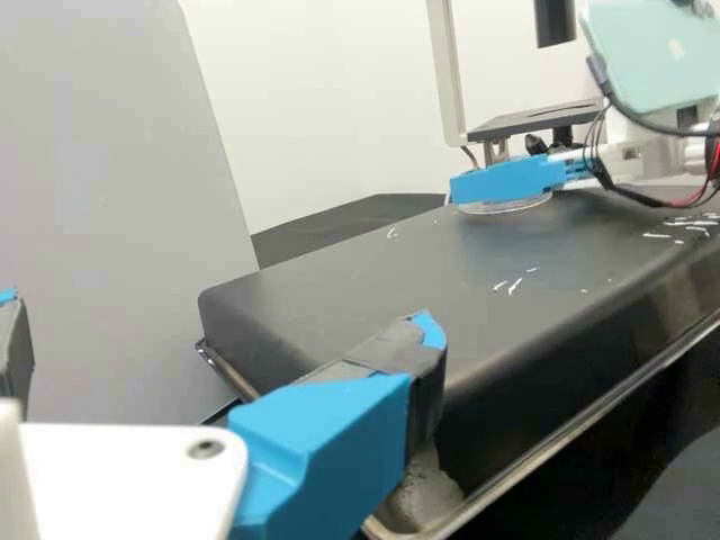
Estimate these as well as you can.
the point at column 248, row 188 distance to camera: 0.81 meters.
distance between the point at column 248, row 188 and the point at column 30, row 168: 0.54 meters.
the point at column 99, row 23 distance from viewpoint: 0.30 meters.
